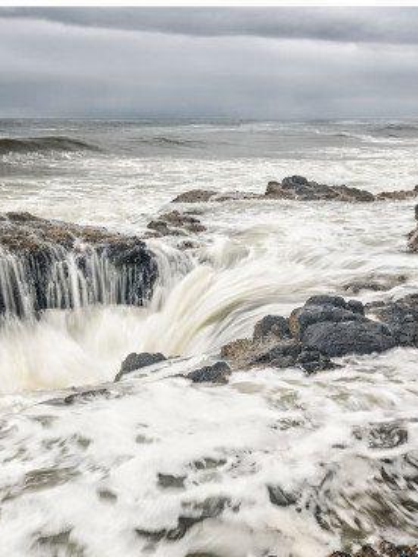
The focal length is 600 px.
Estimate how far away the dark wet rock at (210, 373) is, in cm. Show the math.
Endpoints: (185, 375), (229, 374)
Real size ≈ 26.4 cm
Size in pixels = √((229 − 185)² + (375 − 374)²) = 44 px
Distance = focal length × real size / size in pixels = 600 × 26.4 / 44 = 360.0 cm
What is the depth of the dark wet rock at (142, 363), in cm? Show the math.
Endpoints: (114, 378), (166, 356)
Real size ≈ 39.8 cm
Size in pixels = √((166 − 114)² + (378 − 356)²) = 56 px
Distance = focal length × real size / size in pixels = 600 × 39.8 / 56 = 426.4 cm
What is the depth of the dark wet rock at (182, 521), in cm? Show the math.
Endpoints: (148, 539), (228, 498)
Real size ≈ 33.9 cm
Size in pixels = √((228 − 148)² + (539 − 498)²) = 90 px
Distance = focal length × real size / size in pixels = 600 × 33.9 / 90 = 226.0 cm
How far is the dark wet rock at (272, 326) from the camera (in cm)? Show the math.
Endpoints: (252, 333), (291, 333)
Real size ≈ 28.4 cm
Size in pixels = 291 − 252 = 39 px
Distance = focal length × real size / size in pixels = 600 × 28.4 / 39 = 436.9 cm
